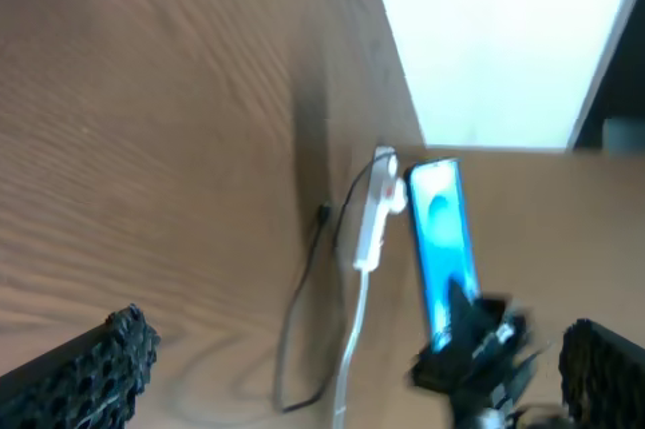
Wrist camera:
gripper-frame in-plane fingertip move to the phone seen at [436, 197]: right: 66 mm, down: 95 mm
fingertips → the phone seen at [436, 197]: 280 mm
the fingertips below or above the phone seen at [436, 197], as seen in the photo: below
